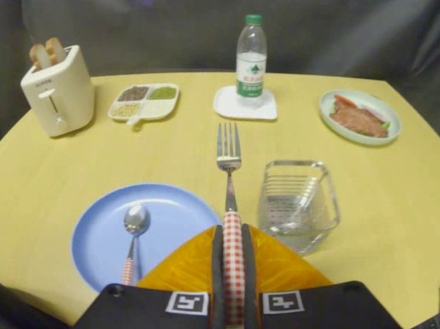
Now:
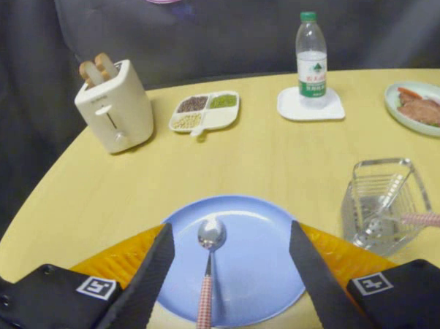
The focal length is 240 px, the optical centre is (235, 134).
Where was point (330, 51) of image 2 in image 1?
[273, 54]
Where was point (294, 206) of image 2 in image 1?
[216, 200]
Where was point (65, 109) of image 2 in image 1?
[13, 90]
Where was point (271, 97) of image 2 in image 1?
[210, 93]
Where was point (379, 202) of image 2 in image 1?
[296, 202]
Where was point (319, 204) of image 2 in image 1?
[239, 199]
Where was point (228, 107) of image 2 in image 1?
[166, 99]
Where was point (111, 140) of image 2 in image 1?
[51, 123]
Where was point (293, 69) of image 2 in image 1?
[233, 68]
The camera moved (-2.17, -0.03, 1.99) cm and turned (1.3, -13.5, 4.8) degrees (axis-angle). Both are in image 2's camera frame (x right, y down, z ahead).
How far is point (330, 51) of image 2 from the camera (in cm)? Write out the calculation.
Match in image 1: (273, 54)
Lens distortion: too large to triangulate
Estimated depth ≈ 64.9 cm
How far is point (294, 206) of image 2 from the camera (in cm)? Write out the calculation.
Match in image 1: (216, 200)
Lens distortion: too large to triangulate
Estimated depth ≈ 31.3 cm
